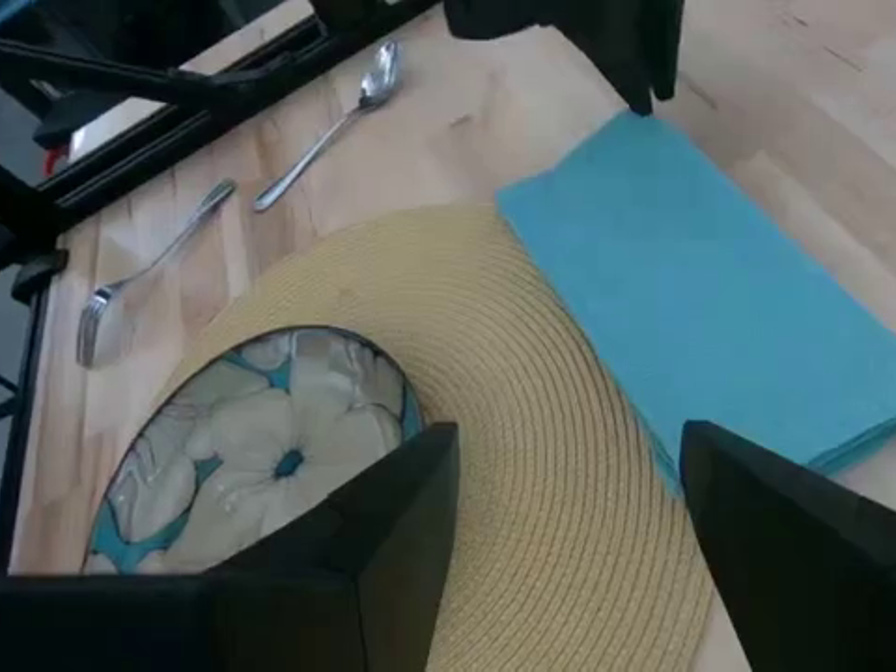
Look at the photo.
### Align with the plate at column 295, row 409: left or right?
left

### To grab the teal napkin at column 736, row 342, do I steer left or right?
right

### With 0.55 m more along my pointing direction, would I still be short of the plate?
no

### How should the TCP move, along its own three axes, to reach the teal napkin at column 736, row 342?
right 0.091 m, down 0.042 m, forward 0.162 m

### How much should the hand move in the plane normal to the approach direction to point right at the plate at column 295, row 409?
left 0.137 m, down 0.107 m

